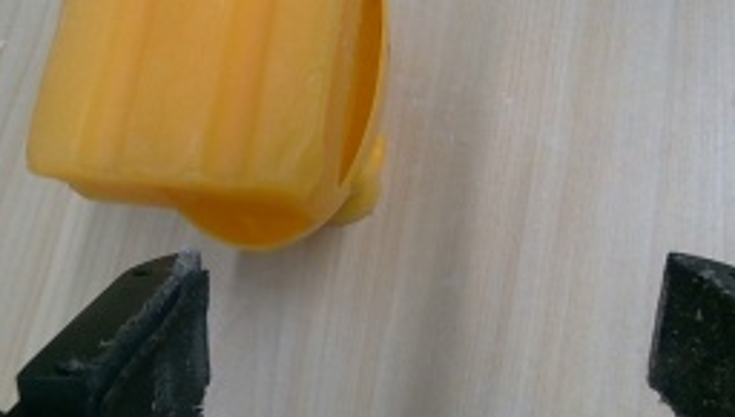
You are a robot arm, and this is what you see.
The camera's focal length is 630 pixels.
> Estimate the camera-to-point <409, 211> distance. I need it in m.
0.217 m
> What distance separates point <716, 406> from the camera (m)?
0.082 m
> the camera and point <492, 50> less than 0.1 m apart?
nope
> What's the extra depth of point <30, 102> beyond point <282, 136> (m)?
0.119 m
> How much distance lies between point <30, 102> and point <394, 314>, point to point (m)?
0.171 m
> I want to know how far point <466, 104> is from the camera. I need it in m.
0.225 m
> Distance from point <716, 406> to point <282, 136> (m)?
0.095 m
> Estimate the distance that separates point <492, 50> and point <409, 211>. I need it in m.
0.067 m
